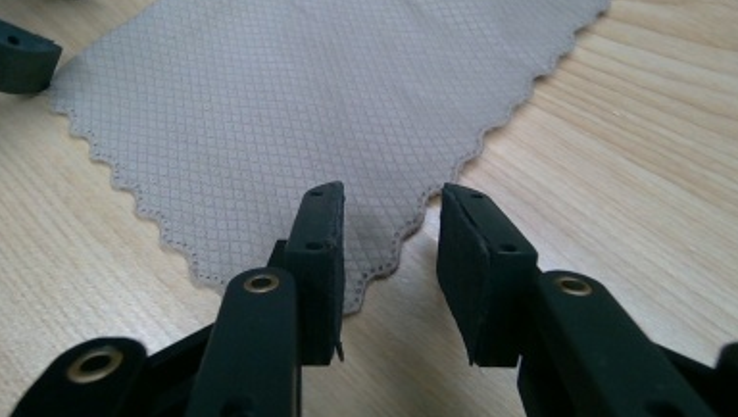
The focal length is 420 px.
**Does the cloth @ (289, 120) fall at a range of less than 90 millimeters from the camera?
A) No
B) Yes**
A

**So how far is the surface at (2, 346) from the cloth @ (289, 120)?
A) 48 millimeters
B) 97 millimeters
C) 402 millimeters
D) 198 millimeters**
B

**Camera-to-surface at (662, 218) range?
A) 117 millimeters
B) 195 millimeters**
A

**Let me know the depth of the surface at (325, 37).
A) 151 millimeters
B) 106 millimeters**
A

**Tell me the distance from the viewpoint to the surface at (604, 187).
A) 180 millimeters
B) 122 millimeters**
B

**which is nearer, the surface at (285, 75) or the surface at (2, 346)
A) the surface at (285, 75)
B) the surface at (2, 346)**
B

